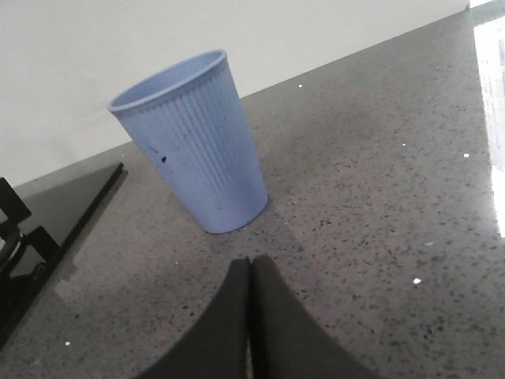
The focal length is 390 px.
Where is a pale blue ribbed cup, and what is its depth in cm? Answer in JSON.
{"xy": [193, 142], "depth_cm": 23.1}
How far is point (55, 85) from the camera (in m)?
0.55
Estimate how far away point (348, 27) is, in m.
0.51
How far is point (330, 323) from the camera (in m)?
0.18
